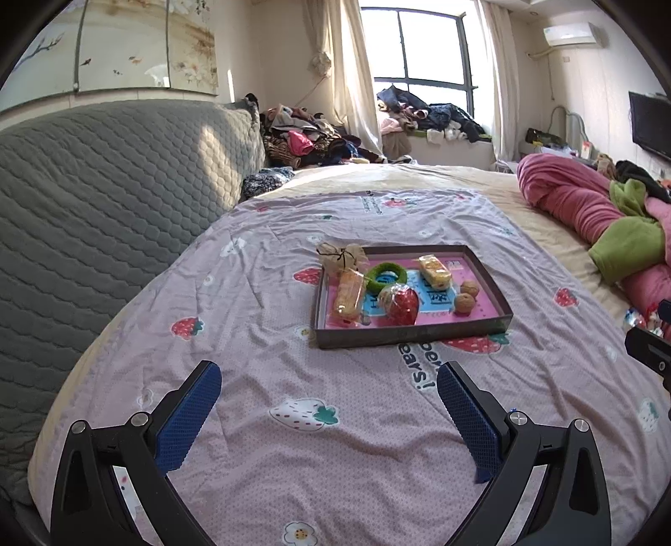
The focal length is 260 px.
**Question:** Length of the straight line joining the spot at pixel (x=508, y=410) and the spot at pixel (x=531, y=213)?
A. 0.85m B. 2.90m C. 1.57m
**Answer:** A.

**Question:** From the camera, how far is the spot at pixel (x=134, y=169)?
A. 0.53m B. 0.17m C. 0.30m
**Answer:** A.

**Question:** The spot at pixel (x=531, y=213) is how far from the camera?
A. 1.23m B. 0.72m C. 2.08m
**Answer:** B.

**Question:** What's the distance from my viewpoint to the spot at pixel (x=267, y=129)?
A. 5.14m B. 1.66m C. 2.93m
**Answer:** B.

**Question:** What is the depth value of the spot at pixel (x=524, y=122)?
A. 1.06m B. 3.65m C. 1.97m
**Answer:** C.

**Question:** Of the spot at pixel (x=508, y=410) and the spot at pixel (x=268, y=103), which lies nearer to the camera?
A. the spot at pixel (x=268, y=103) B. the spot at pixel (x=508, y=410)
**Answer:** B.

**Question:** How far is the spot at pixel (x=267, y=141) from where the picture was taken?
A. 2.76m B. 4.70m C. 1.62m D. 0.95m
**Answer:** C.

